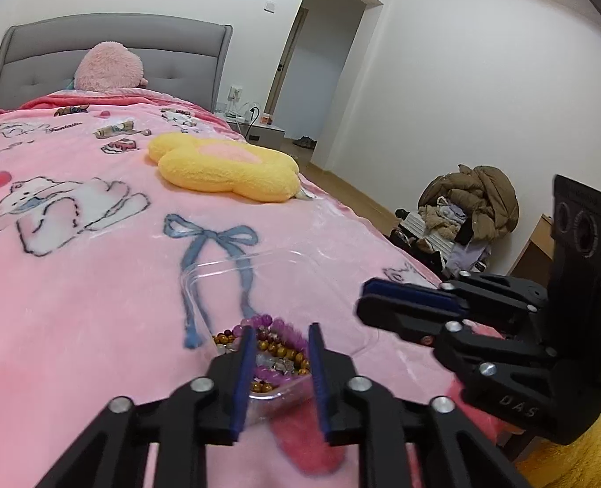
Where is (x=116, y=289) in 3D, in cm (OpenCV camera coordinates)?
(-15.7, 3.6, 19.2)

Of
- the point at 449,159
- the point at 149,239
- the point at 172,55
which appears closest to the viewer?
the point at 149,239

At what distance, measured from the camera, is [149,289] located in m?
0.208

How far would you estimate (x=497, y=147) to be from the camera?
4.639 feet

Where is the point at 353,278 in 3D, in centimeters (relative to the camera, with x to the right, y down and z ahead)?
(6.6, 4.2, 32.6)

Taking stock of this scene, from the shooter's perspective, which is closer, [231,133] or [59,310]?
[59,310]

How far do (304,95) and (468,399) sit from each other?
408.3 centimetres

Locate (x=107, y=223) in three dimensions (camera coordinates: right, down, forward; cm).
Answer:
(-22.8, -3.1, 26.3)

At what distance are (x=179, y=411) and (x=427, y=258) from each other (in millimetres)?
1576

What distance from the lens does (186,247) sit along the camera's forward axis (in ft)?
0.908

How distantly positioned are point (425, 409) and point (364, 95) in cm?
281.4

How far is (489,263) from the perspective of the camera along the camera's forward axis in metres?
1.477

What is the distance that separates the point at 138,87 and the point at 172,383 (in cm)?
163.9

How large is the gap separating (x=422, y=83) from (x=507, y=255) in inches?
58.90

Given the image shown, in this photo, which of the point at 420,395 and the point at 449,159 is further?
the point at 449,159

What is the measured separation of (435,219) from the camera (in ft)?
4.855

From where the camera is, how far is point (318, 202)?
553 millimetres

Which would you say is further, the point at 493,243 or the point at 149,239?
the point at 493,243

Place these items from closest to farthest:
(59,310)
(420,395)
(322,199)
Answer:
(59,310)
(420,395)
(322,199)

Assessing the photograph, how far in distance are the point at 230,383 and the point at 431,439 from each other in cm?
6.4

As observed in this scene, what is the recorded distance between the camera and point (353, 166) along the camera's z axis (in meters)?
2.582

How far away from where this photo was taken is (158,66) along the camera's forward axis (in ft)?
3.938

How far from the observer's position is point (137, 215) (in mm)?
298
